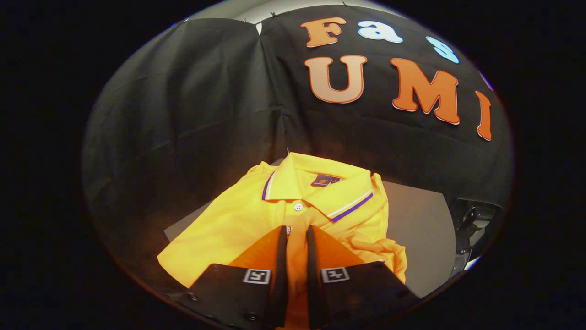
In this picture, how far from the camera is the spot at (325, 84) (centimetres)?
63.7 centimetres

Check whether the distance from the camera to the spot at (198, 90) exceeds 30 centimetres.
yes

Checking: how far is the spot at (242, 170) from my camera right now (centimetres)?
75.5 centimetres

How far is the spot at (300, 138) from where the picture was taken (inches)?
34.4 inches

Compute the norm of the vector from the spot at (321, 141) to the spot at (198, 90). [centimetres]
72.0 centimetres

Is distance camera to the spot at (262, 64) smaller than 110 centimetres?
yes

